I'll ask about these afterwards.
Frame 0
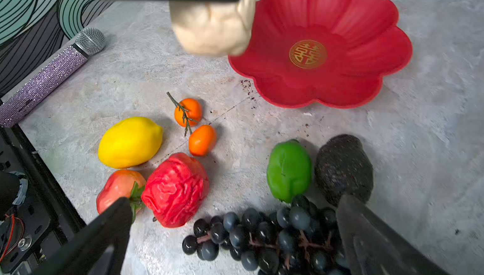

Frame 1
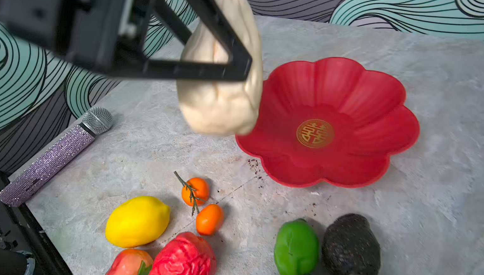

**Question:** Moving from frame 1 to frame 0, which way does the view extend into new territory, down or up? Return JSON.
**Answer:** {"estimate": "down"}

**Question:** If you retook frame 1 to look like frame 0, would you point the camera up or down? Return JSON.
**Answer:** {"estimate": "down"}

